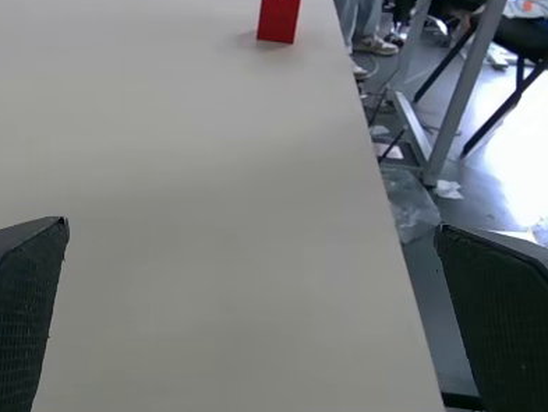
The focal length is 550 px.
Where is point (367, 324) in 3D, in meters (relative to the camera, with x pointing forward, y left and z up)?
(0.216, -0.035, -0.046)

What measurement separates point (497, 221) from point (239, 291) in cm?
148.1

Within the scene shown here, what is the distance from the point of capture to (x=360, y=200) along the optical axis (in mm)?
286

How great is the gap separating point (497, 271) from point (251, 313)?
133 mm

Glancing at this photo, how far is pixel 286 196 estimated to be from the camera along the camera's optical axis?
27.9 cm

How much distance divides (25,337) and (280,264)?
16.3 centimetres

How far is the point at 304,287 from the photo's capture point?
0.23 metres

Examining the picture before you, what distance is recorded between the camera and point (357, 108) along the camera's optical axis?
0.38 metres

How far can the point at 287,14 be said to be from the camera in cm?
45.4

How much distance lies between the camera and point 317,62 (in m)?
0.44

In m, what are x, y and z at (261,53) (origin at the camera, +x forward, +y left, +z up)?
(0.444, 0.011, 0.123)

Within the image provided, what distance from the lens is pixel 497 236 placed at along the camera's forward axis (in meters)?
0.09

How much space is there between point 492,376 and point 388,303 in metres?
0.14

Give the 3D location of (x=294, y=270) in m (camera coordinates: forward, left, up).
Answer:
(0.235, -0.008, -0.027)

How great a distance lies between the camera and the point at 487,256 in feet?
0.29

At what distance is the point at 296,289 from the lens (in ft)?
0.74
